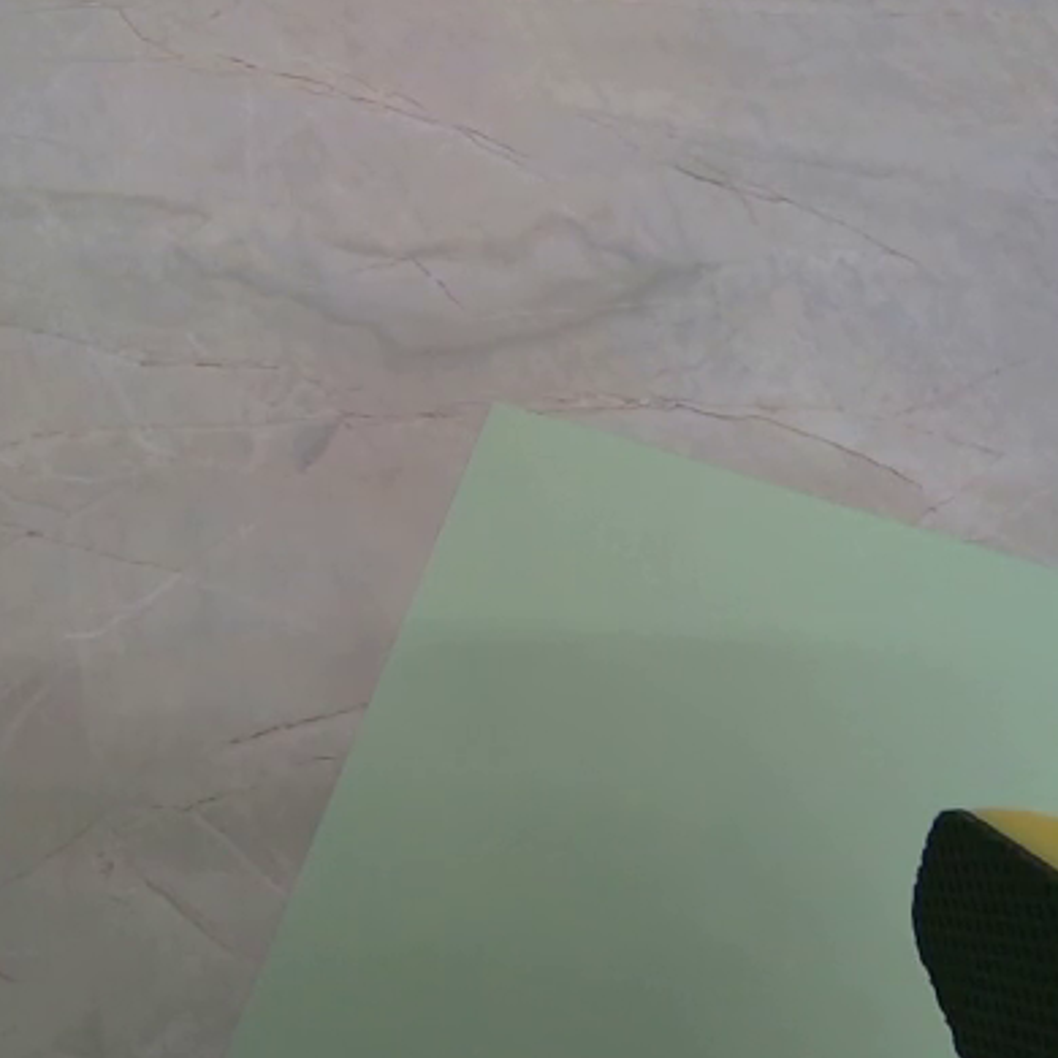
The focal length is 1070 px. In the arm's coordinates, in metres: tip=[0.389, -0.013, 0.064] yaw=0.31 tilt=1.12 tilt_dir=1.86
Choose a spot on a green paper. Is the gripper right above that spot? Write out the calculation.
Green paper: at (687, 695)
Spot straight below the gripper: (377, 992)
Gap right in the image ≈ 0.044 m
Gap up in the image ≈ 0.039 m
Image right, in the arm's axes = (cos(yaw), sin(yaw)) = (cos(0.31), sin(0.31)) = (0.952, 0.305)
Image up, in the arm's axes = (-sin(yaw), cos(yaw)) = (-0.305, 0.952)
Move = gap right × image right + gap up × image up = 0.044 × (0.952, 0.305) + 0.039 × (-0.305, 0.952) = (0.030, 0.051) m
Goal = tip + move = (0.389, -0.013) + (0.030, 0.051) = (0.419, 0.038) m
Length of the move = √(0.030² + 0.051²) = 0.059 m
Lined up (within 0.02 m)? 0.059 ≥ 0.02, so no
